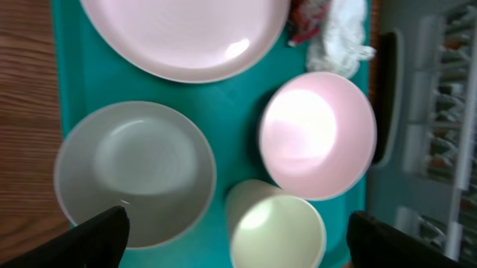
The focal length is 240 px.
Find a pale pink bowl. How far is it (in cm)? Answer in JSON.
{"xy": [317, 138], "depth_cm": 27.3}
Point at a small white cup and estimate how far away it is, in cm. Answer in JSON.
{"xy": [276, 224], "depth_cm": 24.8}
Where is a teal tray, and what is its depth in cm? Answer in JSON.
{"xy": [101, 81], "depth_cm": 22.0}
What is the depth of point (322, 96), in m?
0.261
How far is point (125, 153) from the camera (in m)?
0.227
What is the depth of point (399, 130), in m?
0.253
